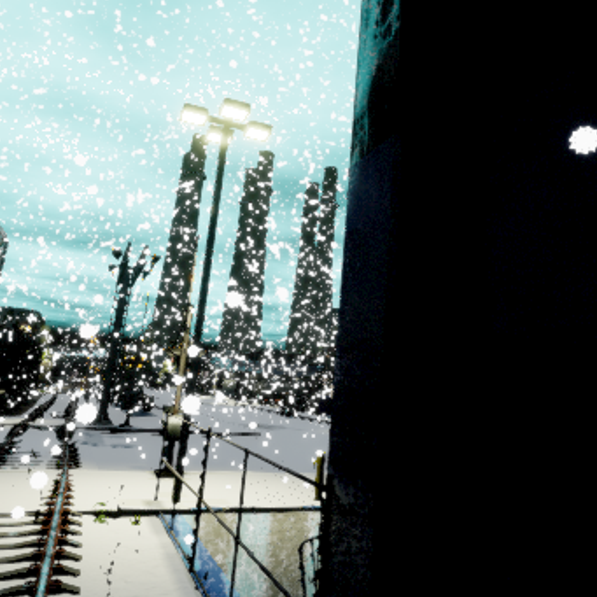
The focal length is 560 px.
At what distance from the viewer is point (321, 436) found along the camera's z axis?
39.2 m

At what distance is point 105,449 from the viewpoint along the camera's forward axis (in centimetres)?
2530

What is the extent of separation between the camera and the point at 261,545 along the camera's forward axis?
11.1 m

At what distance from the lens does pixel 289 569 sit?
972 cm

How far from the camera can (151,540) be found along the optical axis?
442 inches

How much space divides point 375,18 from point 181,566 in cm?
877

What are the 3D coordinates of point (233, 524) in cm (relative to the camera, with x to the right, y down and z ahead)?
(-131, 473, 1261)

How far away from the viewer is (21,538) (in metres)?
10.5

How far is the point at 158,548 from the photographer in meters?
10.7

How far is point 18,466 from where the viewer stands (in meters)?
18.2

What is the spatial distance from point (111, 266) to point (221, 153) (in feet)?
57.7

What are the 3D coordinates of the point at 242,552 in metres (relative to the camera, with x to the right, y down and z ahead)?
(-0.94, 4.46, 10.58)

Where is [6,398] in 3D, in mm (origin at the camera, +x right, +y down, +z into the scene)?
(-17561, 5809, 36506)

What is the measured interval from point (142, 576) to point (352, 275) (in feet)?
21.8

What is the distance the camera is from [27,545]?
32.6 ft
